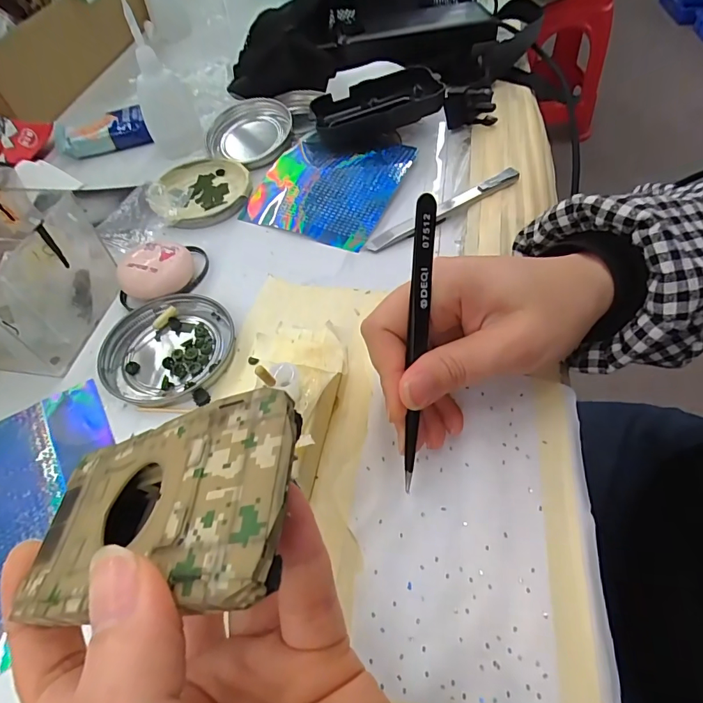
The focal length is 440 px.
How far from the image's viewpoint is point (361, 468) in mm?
220

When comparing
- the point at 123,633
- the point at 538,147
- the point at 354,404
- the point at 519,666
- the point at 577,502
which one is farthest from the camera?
the point at 538,147

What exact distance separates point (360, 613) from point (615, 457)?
32.0 cm

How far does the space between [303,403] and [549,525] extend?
0.124 m

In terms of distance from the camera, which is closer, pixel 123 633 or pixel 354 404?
pixel 123 633

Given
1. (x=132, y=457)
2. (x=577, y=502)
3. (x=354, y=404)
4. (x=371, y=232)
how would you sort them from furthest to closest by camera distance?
1. (x=371, y=232)
2. (x=354, y=404)
3. (x=577, y=502)
4. (x=132, y=457)

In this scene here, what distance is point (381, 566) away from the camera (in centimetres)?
19.4

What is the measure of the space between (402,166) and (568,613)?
31.0cm

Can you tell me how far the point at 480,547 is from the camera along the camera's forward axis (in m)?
0.196

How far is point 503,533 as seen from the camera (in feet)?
0.648

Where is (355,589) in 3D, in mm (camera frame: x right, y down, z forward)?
(2, 102, 190)

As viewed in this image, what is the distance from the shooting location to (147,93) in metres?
0.365

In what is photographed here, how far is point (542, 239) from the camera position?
25.5 centimetres

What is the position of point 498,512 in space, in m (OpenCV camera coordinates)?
(0.068, 0.074, 0.203)

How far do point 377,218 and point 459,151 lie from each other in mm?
113

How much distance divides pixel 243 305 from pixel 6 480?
158 mm

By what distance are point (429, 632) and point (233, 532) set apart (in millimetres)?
128

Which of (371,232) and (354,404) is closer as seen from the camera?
(354,404)

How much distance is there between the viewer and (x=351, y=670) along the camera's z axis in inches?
5.09

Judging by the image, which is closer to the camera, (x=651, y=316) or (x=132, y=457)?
(x=132, y=457)

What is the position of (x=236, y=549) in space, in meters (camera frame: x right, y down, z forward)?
(-0.024, 0.041, 0.090)

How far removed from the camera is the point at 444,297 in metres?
0.195

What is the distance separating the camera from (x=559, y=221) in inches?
9.56
